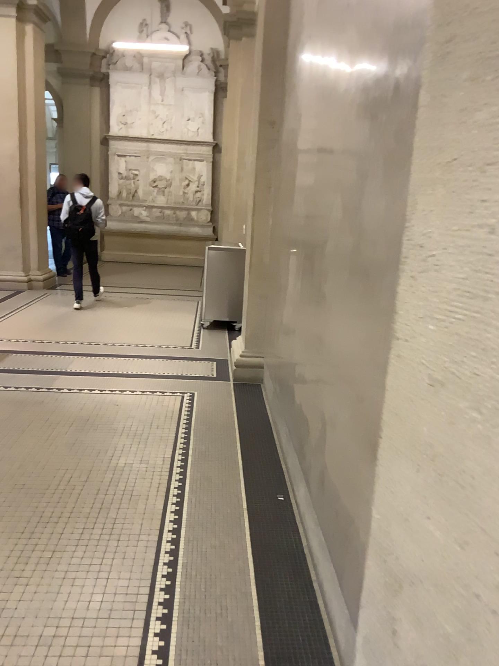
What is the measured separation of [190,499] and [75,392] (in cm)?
181

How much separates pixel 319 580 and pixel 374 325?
3.87ft

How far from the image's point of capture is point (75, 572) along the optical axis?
2238 millimetres

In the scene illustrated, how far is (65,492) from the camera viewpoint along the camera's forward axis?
112 inches

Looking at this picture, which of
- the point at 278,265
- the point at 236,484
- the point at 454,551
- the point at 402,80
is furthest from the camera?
the point at 278,265

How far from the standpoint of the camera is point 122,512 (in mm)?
2678

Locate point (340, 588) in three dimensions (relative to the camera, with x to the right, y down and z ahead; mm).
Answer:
(304, 867, 1865)

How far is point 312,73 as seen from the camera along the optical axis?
2955mm

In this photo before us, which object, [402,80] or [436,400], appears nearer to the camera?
[436,400]

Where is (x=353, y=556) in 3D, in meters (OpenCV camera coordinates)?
(0.32, 0.71, 1.73)

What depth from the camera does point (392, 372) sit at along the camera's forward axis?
94 cm

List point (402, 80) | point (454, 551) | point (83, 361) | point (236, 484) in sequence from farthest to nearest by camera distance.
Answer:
point (83, 361) > point (236, 484) > point (402, 80) > point (454, 551)

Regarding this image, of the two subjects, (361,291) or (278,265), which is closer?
(361,291)

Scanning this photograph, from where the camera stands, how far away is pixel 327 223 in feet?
7.90

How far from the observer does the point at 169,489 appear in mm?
2928

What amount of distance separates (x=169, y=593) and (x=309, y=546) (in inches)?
25.7

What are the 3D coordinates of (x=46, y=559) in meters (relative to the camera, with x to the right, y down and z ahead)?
(-0.85, 0.95, 2.31)

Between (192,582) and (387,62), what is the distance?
2005mm

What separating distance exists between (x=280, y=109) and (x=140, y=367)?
7.77 feet

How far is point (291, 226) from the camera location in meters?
3.41

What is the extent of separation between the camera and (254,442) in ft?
11.8

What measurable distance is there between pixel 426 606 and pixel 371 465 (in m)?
0.85
